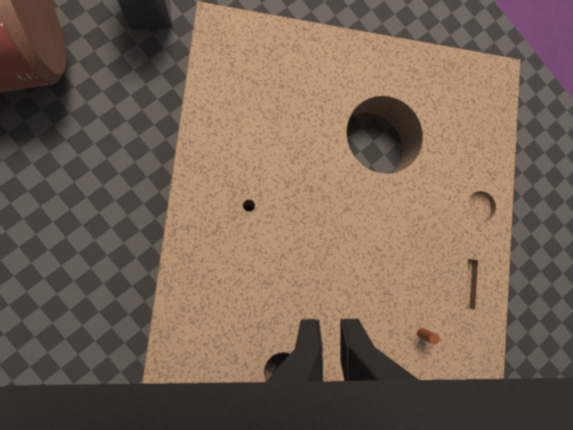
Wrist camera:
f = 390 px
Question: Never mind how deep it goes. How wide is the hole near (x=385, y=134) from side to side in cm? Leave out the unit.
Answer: 4.2

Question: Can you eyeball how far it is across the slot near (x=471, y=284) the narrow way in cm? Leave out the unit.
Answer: 0.6

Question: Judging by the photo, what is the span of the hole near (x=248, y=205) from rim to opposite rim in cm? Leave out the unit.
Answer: 0.6

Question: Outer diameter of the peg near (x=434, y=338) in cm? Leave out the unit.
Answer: 0.5

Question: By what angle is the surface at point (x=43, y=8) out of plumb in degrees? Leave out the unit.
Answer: 0

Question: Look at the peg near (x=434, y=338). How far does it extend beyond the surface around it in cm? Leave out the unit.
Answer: 1.3

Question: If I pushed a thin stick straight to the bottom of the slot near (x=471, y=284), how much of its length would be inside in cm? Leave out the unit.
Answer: 0.5

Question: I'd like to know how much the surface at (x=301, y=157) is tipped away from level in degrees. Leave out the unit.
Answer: 0

